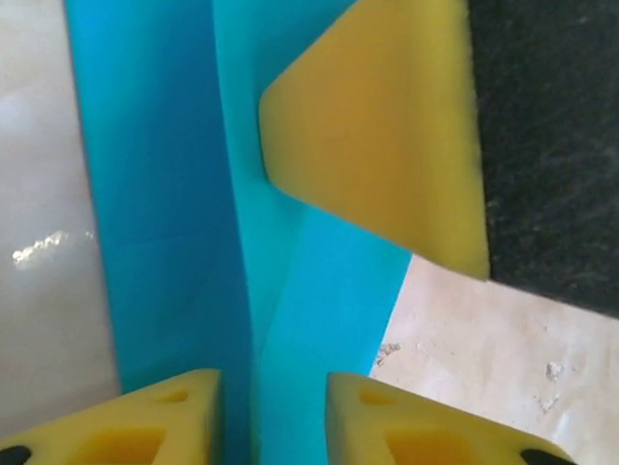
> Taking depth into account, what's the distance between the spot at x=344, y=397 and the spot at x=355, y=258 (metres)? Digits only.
0.048
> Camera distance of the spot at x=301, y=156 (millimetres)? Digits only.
82
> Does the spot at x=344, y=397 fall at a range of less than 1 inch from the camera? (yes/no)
no
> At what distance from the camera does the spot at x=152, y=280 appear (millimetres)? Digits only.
95
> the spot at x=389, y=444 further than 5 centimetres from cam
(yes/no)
yes
